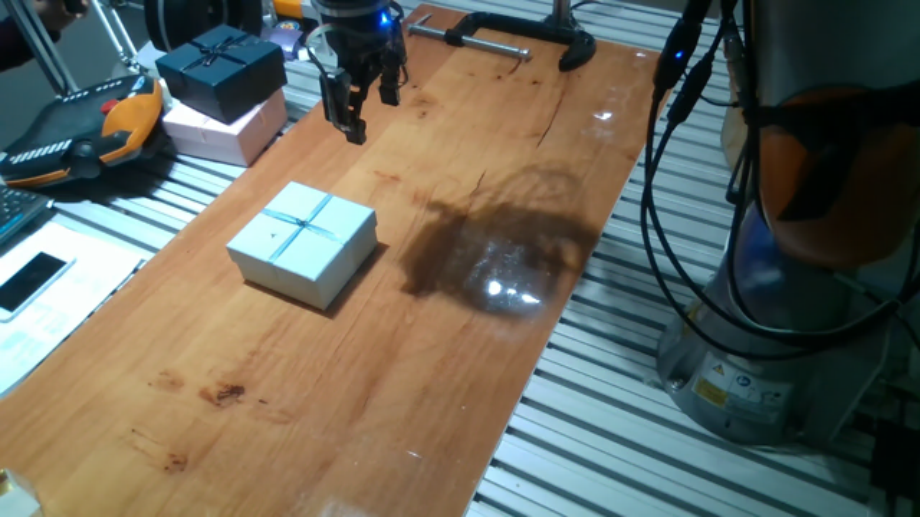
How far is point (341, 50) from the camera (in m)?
0.729
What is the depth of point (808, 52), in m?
0.459
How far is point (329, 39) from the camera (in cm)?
73.0
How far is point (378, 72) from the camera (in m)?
0.792
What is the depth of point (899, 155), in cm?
45.7
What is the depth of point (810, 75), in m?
0.463
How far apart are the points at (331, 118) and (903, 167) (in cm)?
55.7
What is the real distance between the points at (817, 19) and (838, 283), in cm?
20.1
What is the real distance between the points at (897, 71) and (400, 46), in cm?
54.1
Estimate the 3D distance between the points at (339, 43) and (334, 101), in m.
0.062
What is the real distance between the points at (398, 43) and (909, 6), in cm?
53.9
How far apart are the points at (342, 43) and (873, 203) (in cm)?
52.8
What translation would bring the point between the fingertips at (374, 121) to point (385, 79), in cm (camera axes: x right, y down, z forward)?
1.5, -5.3, 0.0
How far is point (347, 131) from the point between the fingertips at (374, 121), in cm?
6.0
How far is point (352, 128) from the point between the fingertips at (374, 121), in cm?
6.0
